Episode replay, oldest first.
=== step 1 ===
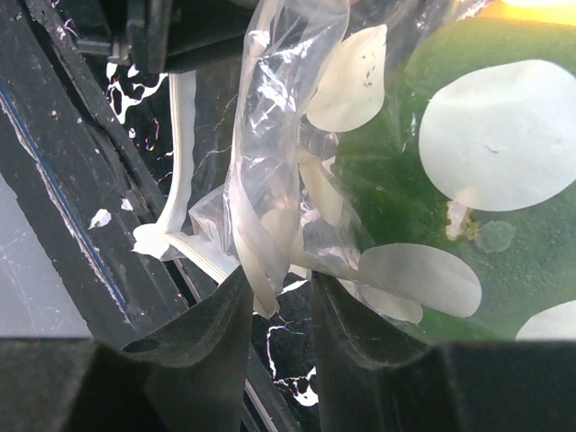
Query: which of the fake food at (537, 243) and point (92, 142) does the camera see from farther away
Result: point (92, 142)
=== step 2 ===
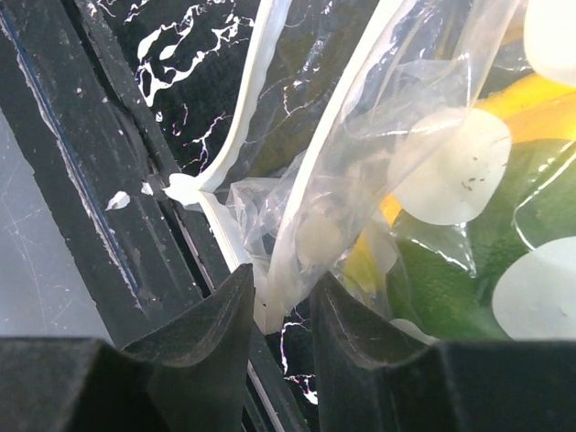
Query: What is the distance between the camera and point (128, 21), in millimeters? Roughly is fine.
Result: approx. 269 millimetres
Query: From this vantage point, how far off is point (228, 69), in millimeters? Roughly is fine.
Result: approx. 240 millimetres
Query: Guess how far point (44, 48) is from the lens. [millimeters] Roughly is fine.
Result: approx. 315 millimetres
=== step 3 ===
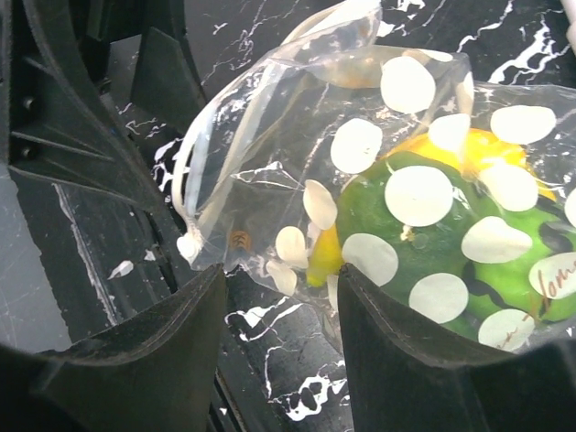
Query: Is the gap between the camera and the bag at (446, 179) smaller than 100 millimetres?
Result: no
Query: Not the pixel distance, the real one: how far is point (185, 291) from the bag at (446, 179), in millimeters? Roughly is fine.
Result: approx. 126 millimetres
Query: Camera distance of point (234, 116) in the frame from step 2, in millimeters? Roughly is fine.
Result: approx. 235 millimetres
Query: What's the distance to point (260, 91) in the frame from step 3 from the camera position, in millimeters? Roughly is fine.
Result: approx. 184 millimetres
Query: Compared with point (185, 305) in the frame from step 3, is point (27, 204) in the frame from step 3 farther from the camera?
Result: yes
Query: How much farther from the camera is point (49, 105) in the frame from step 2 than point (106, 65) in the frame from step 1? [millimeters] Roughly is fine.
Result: 51 millimetres
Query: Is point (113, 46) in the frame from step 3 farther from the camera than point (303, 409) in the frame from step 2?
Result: yes
